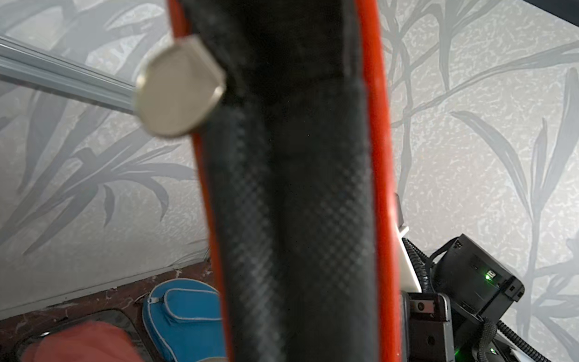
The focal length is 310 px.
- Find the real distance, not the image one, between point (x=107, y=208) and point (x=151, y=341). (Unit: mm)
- 245 mm
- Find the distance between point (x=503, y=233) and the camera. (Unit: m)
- 0.646 m
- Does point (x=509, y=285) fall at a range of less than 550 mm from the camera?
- Yes
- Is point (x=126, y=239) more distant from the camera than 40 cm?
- Yes
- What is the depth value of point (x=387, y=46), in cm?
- 77.8 cm
